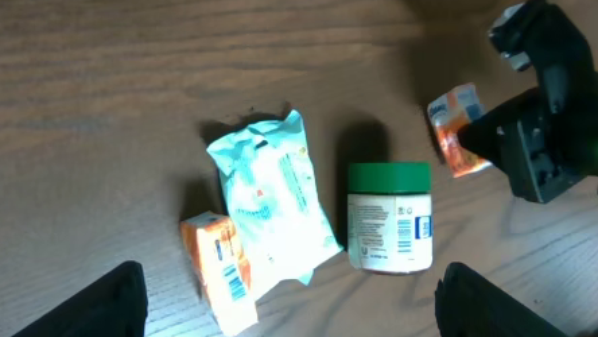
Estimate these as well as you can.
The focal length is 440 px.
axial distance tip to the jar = 21 cm
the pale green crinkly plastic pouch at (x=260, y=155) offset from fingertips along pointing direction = 22 cm
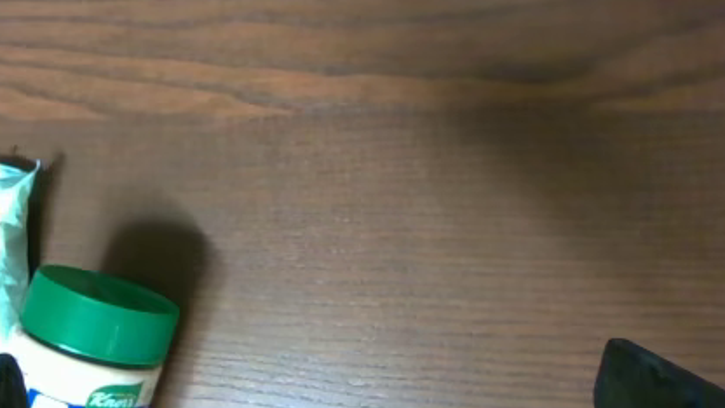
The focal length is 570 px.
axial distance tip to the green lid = 11 cm
